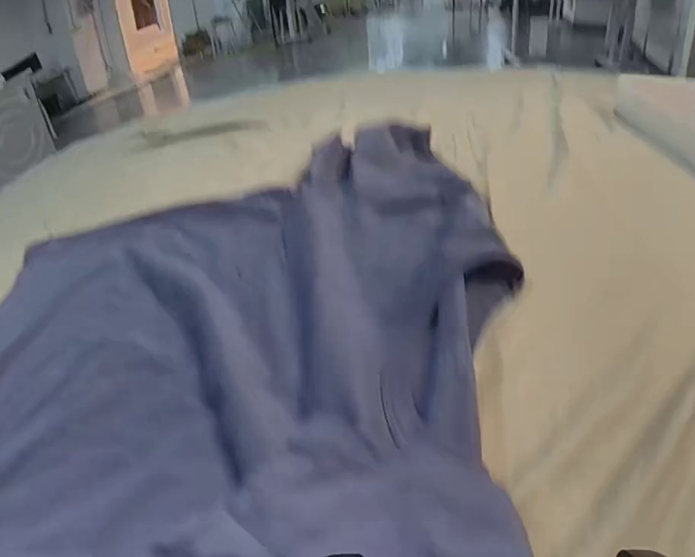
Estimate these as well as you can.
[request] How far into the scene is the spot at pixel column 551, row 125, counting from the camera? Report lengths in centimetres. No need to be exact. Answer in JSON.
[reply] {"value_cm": 56}
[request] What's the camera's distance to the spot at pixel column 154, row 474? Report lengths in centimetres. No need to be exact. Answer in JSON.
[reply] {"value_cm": 25}
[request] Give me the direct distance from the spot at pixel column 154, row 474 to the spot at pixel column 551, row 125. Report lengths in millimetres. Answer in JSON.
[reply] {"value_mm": 623}
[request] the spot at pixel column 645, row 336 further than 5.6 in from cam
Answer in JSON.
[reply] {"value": true}
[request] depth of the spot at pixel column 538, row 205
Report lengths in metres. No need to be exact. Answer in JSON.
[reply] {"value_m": 0.40}
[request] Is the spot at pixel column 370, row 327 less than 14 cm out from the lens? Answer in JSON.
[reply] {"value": false}
